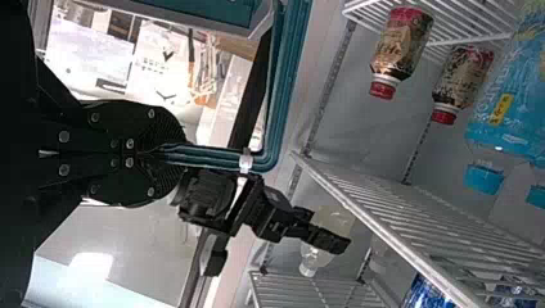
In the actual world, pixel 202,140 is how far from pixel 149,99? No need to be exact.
I'd say 21 centimetres.
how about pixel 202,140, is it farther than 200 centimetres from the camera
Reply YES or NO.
NO
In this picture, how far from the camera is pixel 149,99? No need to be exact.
I'd estimate 85 centimetres.
